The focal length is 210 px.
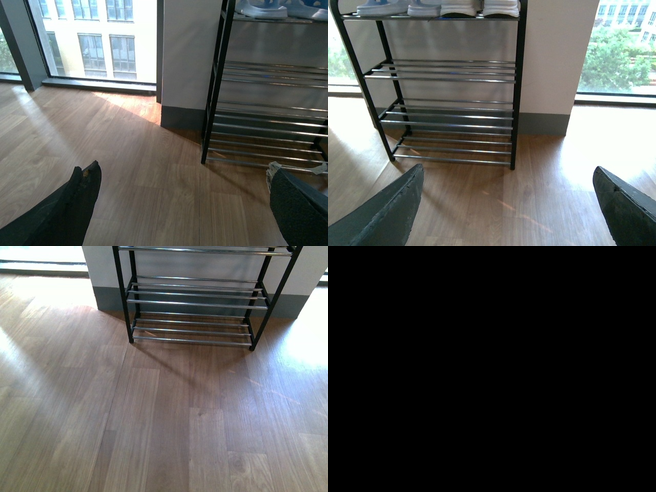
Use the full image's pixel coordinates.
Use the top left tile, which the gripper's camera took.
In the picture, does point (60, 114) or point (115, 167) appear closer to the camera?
point (115, 167)

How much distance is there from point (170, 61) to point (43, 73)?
1042mm

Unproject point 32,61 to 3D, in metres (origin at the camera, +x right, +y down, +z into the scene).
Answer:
(-0.841, -0.414, 1.298)

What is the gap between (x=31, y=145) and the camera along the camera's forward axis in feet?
2.841

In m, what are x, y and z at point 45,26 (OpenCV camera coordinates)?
(-0.771, -0.645, 1.319)

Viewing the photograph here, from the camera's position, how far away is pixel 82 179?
0.266 ft

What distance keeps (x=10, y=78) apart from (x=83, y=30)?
2.047ft

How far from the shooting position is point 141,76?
1.421 m

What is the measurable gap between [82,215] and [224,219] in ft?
2.021

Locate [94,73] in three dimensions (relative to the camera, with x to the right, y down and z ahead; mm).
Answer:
(-496, -376, 1464)

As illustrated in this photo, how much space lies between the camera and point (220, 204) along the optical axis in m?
0.646

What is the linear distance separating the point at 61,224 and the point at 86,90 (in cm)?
136.9

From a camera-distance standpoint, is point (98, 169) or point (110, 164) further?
point (110, 164)

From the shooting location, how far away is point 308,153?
2.760 feet

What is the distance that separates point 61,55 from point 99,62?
0.275 meters

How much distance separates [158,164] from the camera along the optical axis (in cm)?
78.1

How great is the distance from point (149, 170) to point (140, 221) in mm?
194

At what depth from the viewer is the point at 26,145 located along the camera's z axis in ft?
2.840

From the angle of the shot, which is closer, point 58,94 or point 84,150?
point 84,150

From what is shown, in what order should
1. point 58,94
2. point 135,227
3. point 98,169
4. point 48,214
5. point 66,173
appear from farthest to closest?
point 58,94, point 66,173, point 135,227, point 98,169, point 48,214

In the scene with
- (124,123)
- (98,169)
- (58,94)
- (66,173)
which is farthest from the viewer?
(58,94)

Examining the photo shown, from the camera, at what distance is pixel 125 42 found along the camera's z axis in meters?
1.322

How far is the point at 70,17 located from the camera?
1273 mm
